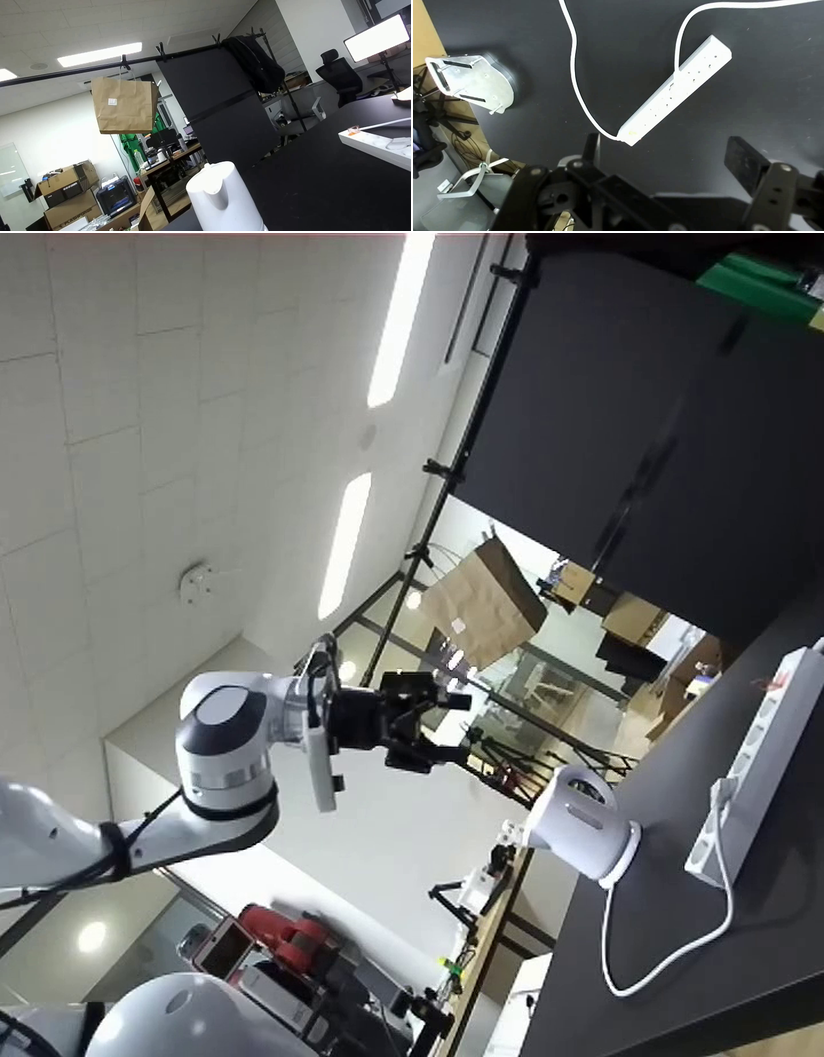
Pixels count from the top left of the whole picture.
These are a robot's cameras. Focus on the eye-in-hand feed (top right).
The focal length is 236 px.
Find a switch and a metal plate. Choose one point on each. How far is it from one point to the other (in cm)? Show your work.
Switch: at (632, 133), depth ~ 59.3 cm
Metal plate: at (481, 83), depth ~ 67.2 cm
Difference across the image ~ 44.9 cm
Depth difference = 67.2 - 59.3 = 7.9 cm
Distance = sqrt(difference across the image**2 + depth difference**2) = sqrt(44.9**2 + 7.9**2) = 45.6 cm
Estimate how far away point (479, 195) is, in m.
1.876
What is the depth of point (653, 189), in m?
0.760
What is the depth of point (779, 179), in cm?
10.0
